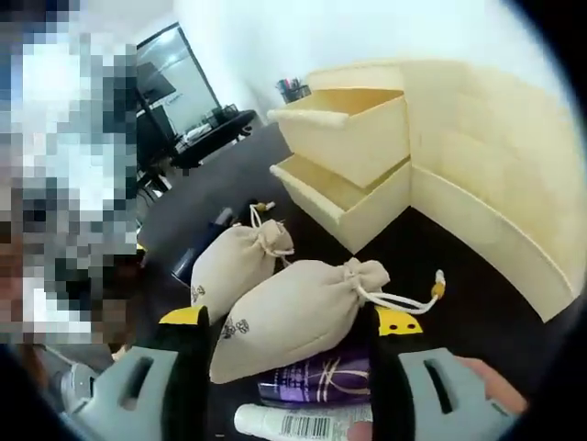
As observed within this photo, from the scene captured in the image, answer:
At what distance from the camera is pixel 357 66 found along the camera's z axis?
125 millimetres

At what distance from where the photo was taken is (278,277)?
11.9cm

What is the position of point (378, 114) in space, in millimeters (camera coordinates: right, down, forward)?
(59, -71, 108)

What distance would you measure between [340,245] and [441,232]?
0.104 m

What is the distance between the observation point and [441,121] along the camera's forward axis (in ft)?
0.316

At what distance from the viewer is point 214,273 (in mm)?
152

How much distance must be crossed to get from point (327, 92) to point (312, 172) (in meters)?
0.097

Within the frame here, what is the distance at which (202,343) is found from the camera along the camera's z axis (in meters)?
0.067

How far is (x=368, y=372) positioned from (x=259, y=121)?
1.443 meters

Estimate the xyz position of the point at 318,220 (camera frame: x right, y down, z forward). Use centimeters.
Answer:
(2.9, 0.0, 20.3)

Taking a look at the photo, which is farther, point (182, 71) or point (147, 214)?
point (182, 71)

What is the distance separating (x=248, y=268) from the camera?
15.0 centimetres

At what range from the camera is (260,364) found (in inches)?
3.49

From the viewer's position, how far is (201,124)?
207.5 cm

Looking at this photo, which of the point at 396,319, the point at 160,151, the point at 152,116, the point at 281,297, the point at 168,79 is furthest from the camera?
the point at 168,79

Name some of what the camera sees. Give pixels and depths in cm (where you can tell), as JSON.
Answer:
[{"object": "white tube", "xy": [293, 423]}, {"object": "purple cosmetic bottle", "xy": [311, 381], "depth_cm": 8.4}, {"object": "beige drawstring pouch", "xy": [302, 308], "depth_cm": 9.7}]

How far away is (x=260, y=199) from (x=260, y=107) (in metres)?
1.031

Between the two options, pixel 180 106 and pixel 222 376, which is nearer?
pixel 222 376
